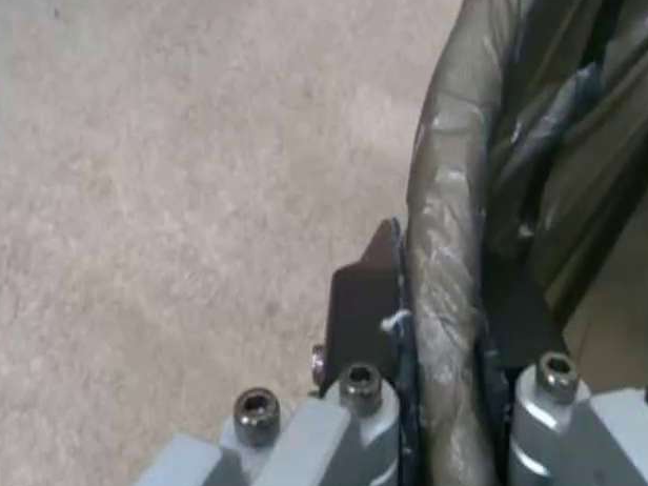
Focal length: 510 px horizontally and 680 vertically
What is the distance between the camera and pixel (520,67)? 16 cm
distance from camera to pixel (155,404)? 33 cm
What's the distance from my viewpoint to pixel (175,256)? 37 cm
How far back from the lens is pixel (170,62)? 44 cm
